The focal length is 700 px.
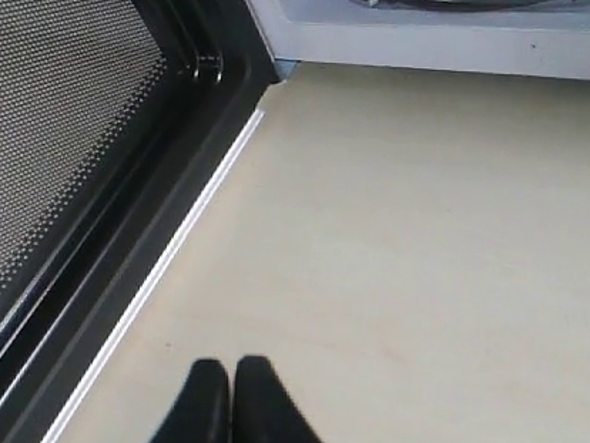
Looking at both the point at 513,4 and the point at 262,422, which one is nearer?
the point at 262,422

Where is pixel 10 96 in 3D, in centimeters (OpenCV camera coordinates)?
(-12.5, -5.5, 30.1)

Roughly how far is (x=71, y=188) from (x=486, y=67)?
22.5 centimetres

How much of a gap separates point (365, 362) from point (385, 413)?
2.6cm

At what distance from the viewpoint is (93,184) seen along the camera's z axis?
351 mm

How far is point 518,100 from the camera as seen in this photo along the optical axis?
395 millimetres

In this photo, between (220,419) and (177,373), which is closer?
(220,419)

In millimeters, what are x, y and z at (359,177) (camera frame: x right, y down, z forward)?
(36, -25, 398)

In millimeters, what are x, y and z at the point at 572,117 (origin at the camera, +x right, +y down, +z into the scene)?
(141, -53, 375)

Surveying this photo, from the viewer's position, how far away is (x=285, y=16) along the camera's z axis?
1.372ft

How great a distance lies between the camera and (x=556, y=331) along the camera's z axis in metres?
0.308

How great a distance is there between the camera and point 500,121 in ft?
1.277

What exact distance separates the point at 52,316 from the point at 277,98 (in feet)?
0.692

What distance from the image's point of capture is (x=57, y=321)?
1.088 ft

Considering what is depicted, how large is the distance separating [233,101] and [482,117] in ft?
0.458

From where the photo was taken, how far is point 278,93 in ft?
1.529

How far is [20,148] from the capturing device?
310mm

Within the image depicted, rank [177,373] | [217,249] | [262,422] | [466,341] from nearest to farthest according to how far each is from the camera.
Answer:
[262,422] < [466,341] < [177,373] < [217,249]

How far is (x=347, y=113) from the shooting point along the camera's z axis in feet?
1.418

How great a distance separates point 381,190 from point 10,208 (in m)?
0.192

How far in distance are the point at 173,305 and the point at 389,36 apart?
19.1 centimetres

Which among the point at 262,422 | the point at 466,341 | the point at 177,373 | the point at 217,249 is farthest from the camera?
the point at 217,249

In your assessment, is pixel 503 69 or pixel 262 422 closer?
pixel 262 422
